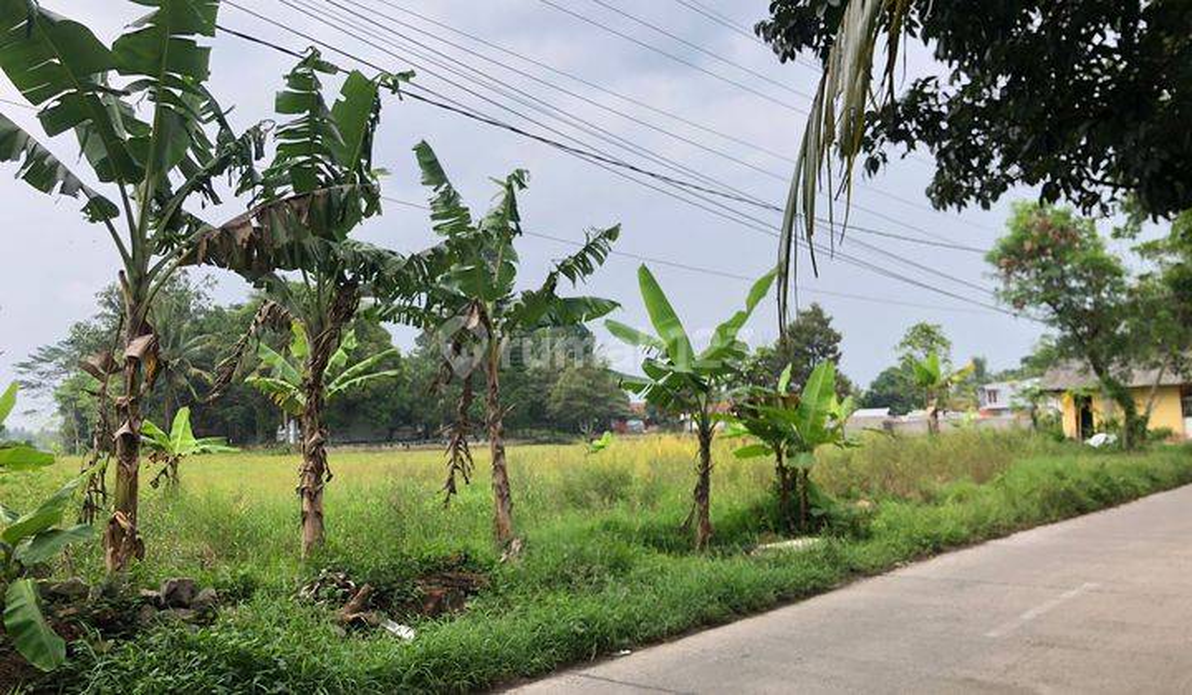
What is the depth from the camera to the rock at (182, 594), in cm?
602.7
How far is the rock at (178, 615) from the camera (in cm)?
575.0
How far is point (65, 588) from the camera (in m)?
5.53
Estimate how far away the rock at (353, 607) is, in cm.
650.8
